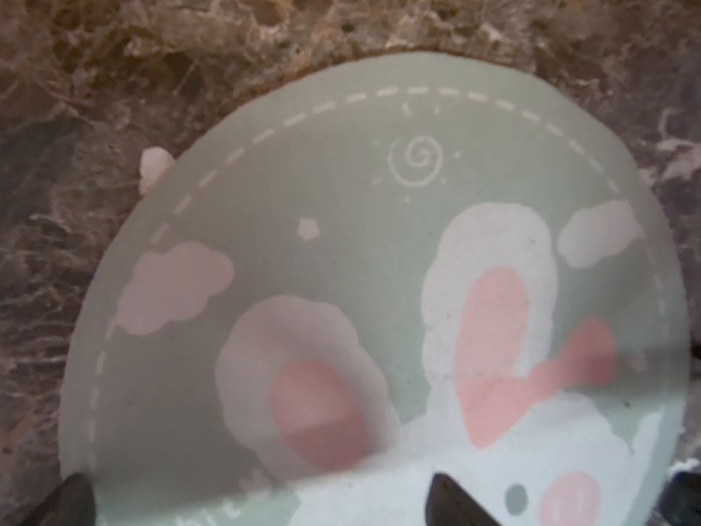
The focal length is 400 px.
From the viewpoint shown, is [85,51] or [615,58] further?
[615,58]

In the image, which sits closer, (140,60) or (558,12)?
(140,60)

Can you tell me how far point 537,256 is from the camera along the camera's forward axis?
0.410ft

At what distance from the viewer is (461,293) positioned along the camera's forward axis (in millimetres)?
118

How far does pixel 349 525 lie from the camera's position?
11.5cm

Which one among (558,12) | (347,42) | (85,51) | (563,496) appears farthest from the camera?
(563,496)

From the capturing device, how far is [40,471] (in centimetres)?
8.1

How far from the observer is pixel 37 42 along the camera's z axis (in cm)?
7.1

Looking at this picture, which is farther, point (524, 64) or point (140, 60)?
point (524, 64)

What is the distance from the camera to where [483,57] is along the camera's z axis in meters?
0.11

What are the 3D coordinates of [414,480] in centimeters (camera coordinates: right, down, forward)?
(1.7, 5.8, 12.0)

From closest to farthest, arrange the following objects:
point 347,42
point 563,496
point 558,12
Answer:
point 347,42 < point 558,12 < point 563,496

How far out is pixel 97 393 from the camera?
8.4 cm

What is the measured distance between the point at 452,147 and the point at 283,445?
8.5 centimetres

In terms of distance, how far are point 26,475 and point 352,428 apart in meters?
0.08

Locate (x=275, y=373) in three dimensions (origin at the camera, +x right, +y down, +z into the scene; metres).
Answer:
(-0.020, 0.027, 0.100)

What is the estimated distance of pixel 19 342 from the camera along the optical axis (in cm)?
7.6

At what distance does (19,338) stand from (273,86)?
0.08 metres

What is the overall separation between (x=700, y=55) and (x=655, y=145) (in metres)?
0.03

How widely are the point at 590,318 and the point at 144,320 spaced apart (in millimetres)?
126

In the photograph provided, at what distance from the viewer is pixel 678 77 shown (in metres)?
0.13

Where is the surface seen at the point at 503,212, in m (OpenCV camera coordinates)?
(0.039, -0.013, 0.119)

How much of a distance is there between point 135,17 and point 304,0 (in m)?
0.04
